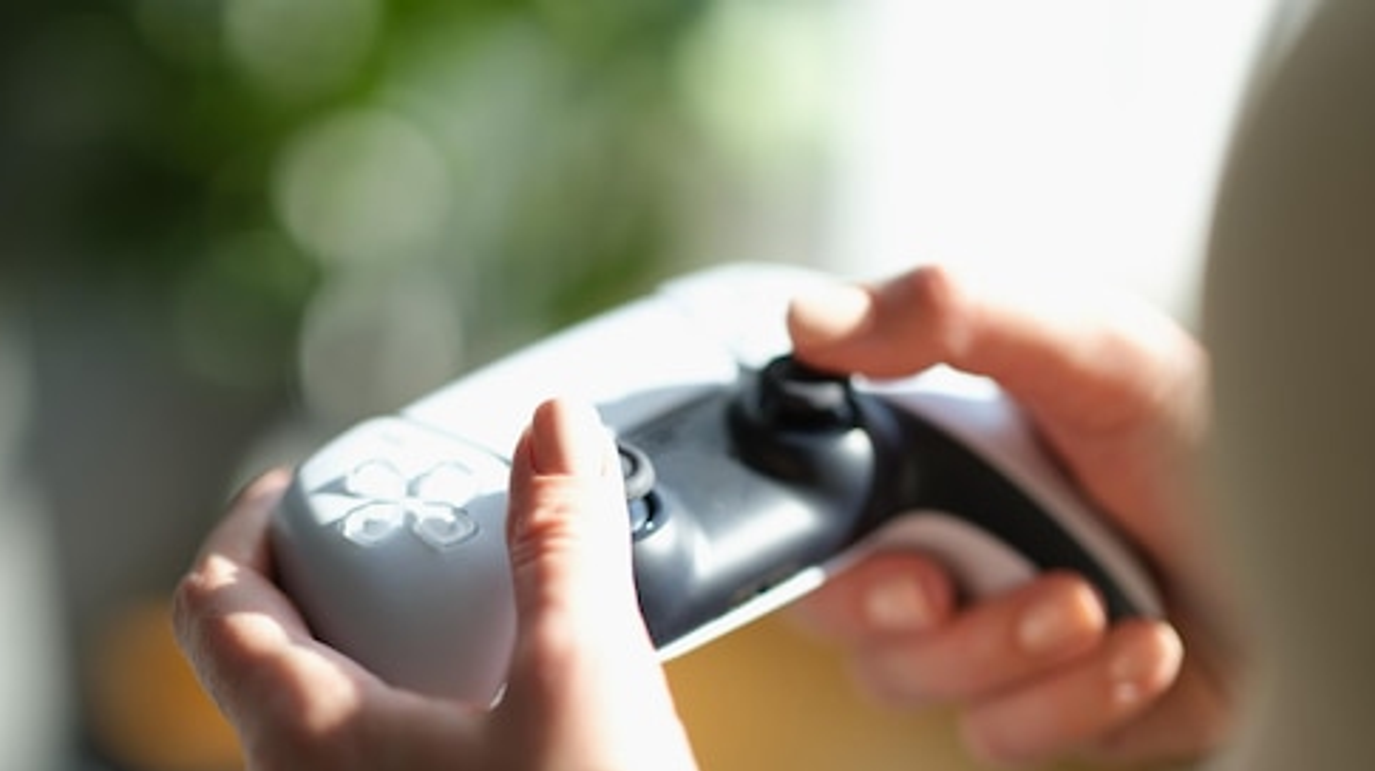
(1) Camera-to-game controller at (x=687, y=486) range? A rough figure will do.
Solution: 21 in
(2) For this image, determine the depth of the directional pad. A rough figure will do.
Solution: 21 in
